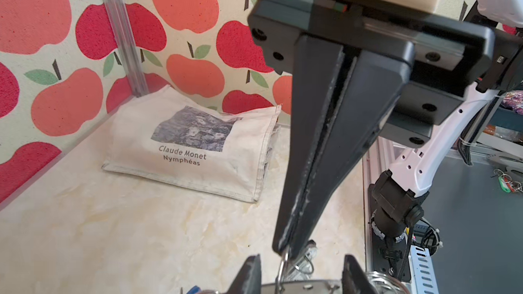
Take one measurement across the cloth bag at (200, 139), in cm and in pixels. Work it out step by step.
True span ≈ 35.3 cm
Endpoints: (113, 120), (268, 154)
Apparent span = √((268 - 113)² + (154 - 120)²) = 159 px
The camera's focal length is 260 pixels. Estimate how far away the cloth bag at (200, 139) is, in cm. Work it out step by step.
Distance = focal length × true span / apparent span = 260 × 35.3 / 159 = 57.7 cm
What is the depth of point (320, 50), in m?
0.105
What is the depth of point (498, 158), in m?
0.762
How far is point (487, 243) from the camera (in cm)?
56.0
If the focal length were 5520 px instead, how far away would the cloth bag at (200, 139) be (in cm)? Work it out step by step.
Distance = focal length × true span / apparent span = 5520 × 35.3 / 159 = 1225.5 cm
